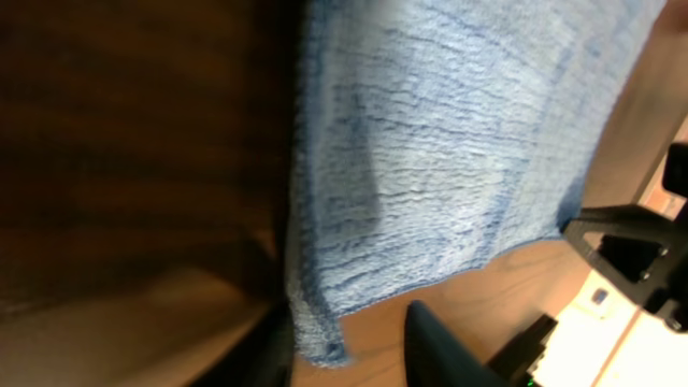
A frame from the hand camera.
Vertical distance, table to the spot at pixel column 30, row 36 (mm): 0
